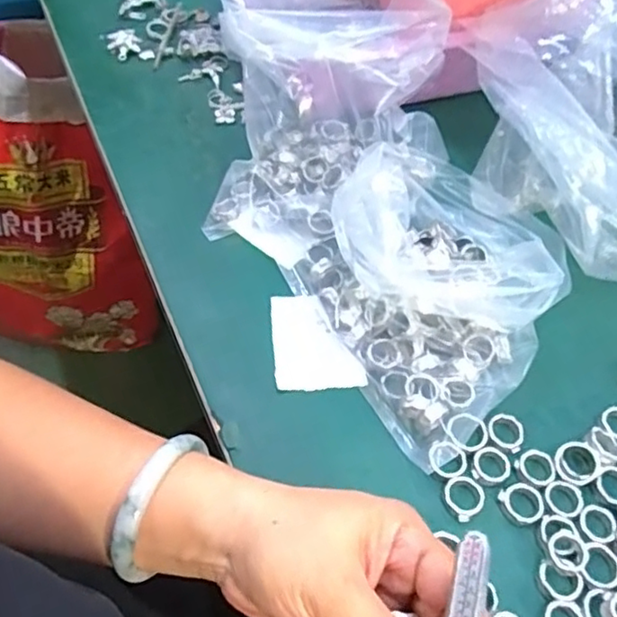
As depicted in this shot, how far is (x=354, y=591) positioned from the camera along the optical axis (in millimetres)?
232

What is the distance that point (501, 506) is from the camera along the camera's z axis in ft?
1.13

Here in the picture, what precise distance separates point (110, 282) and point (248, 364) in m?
0.77

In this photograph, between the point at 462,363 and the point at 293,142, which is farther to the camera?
the point at 293,142

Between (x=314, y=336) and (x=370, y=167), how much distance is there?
114 mm

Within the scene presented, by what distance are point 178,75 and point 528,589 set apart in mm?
490

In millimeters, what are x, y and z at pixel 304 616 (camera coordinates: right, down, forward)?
(-2, 116, 235)

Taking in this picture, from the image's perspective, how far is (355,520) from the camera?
0.828 ft

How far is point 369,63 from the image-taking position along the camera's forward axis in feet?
1.27

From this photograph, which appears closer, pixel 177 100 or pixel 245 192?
pixel 245 192

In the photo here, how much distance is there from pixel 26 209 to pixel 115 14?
0.46 metres

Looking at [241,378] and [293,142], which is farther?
[293,142]

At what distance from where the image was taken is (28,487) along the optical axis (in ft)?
0.90

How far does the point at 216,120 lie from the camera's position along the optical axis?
0.53 m

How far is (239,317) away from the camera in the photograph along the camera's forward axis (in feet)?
1.35

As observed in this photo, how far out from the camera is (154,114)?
0.53 metres

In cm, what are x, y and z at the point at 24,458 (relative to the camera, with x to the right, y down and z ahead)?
(-12.5, 6.6, 27.4)

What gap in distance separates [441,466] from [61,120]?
2.602 ft

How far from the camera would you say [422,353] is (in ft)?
1.24

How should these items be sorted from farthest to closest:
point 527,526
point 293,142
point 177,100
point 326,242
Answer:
point 177,100 > point 293,142 > point 326,242 > point 527,526

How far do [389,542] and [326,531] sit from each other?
0.03 meters

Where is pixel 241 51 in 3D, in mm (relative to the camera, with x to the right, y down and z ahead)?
(-42, -162, 392)

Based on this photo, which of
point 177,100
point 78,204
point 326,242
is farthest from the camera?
point 78,204
